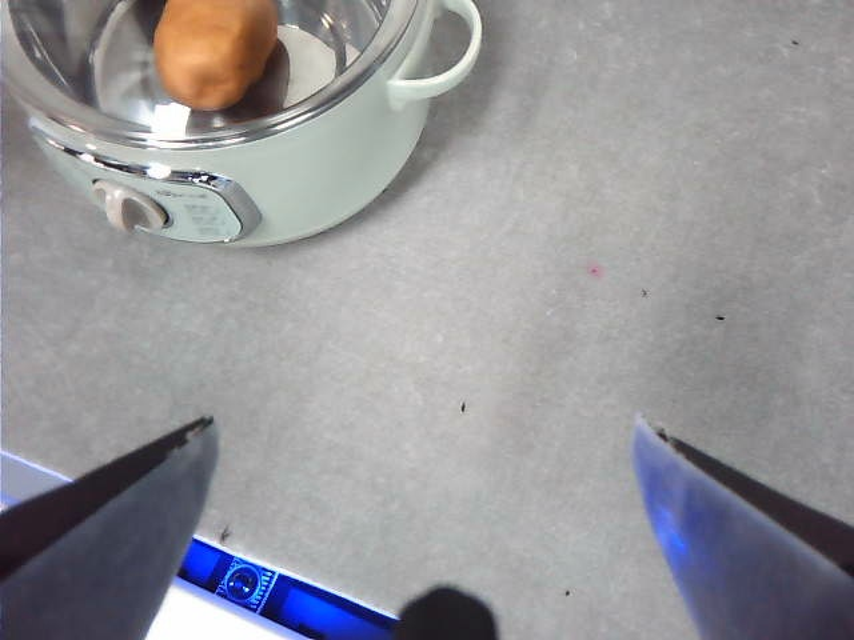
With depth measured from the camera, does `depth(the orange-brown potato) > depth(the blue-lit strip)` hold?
yes

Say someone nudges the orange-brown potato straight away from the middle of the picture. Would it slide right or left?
left

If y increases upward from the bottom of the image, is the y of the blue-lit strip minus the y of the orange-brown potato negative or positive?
negative

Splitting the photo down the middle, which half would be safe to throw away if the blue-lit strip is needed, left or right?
right

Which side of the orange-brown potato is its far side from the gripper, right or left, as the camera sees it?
left

